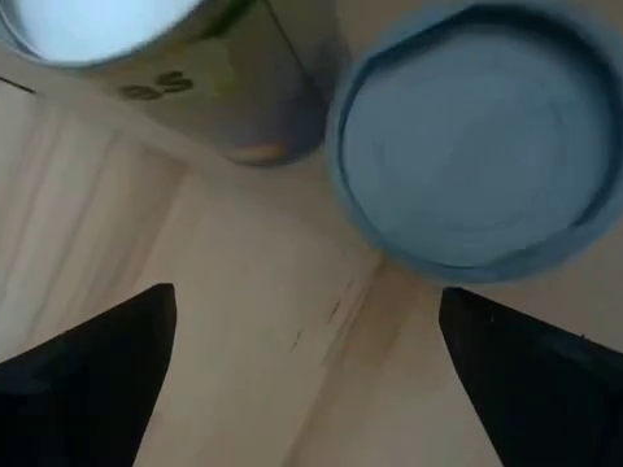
Operator: depth check: the spot at (440, 158) beyond the spot at (122, 254)? Reply YES or NO.
Robot: NO
Operator: Need depth of the shelf cans at (491, 135) from the camera.
Robot: 9.4 centimeters
Operator: How far is the spot at (208, 231) from where the picture was taken?
Robot: 21.2 centimeters
